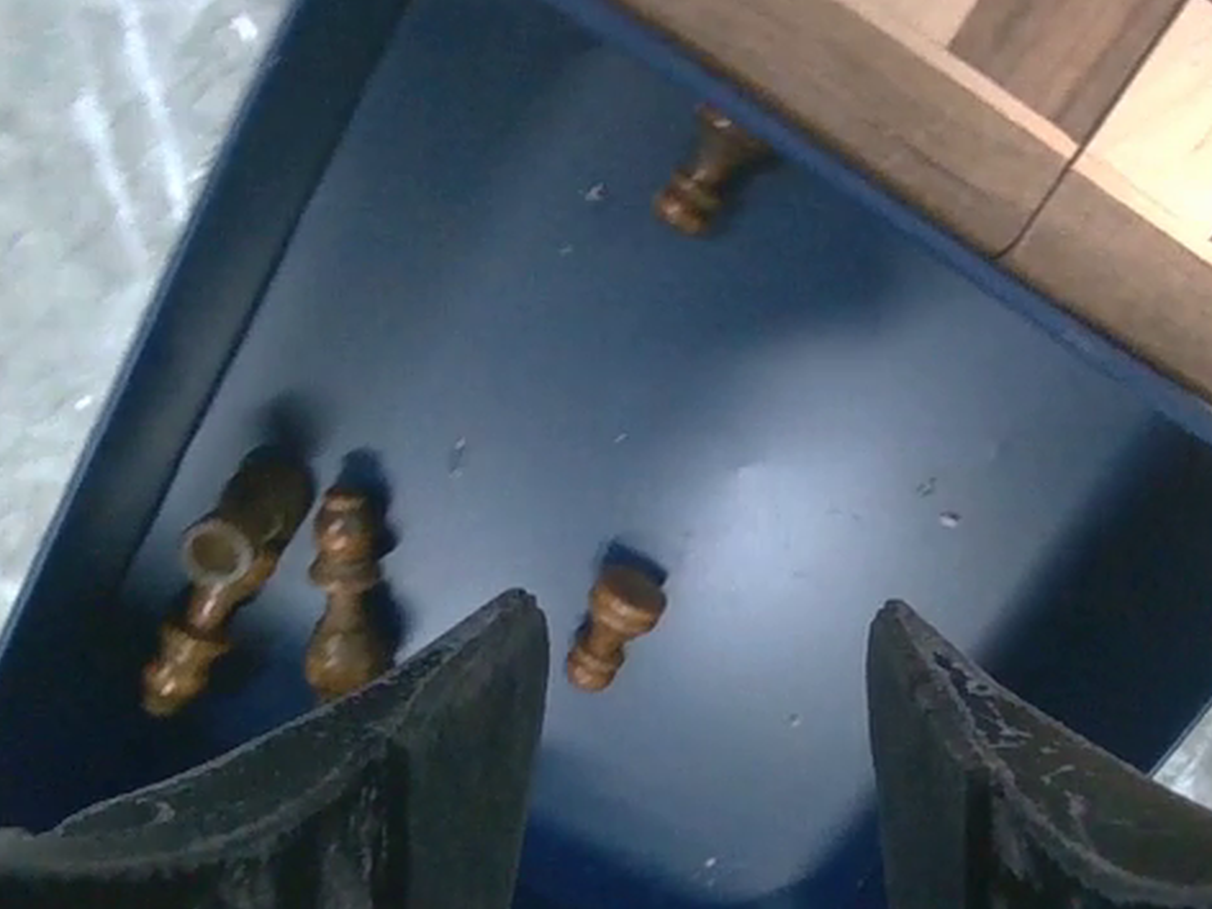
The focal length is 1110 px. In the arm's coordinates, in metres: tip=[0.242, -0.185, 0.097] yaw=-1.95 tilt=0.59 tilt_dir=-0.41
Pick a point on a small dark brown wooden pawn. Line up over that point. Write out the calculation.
Small dark brown wooden pawn: at (627, 602)
Spot straight below the gripper: (713, 433)
Error right in the image: about -0.018 m
Error up in the image: about -0.033 m
Image right, in the arm's axes = (cos(yaw), sin(yaw)) = (cos(-1.95), sin(-1.95)) = (-0.370, -0.929)
Image up, in the arm's axes = (-sin(yaw), cos(yaw)) = (0.929, -0.370)
Move = error right * image right + error up * image up = -0.018 * (-0.370, -0.929) + (-0.033) * (0.929, -0.370) = (-0.024, 0.029) m
New position = tip + move = (0.242, -0.185) + (-0.024, 0.029) = (0.218, -0.156) m
Distance to move = sqrt((-0.024)^2 + 0.029^2) = 0.038 m
Lined up before moving (within 0.02 m)? 0.038 >= 0.02, so no
